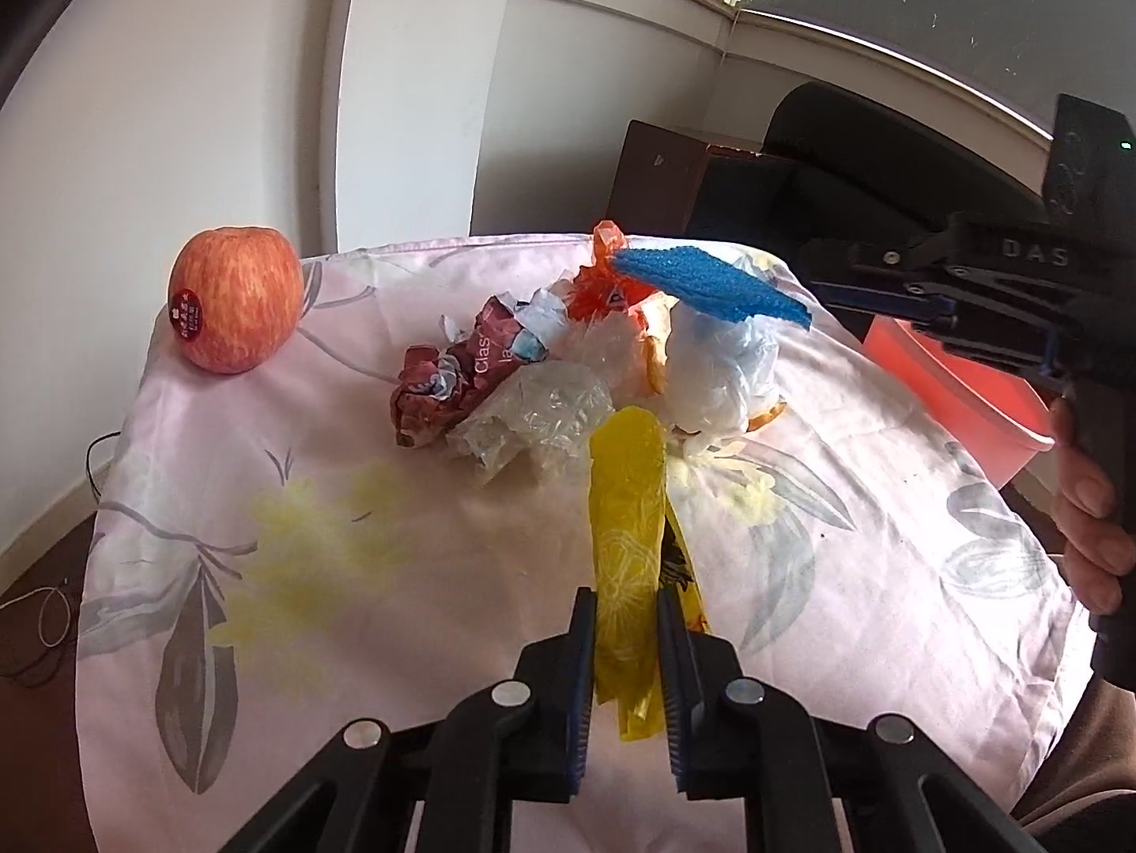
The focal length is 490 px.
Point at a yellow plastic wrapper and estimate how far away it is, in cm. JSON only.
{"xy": [630, 487], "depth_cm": 12.5}
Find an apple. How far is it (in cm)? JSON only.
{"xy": [235, 293], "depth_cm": 16.0}
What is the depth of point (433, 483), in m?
0.183
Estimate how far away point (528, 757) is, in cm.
6.5
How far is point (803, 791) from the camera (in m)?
0.051
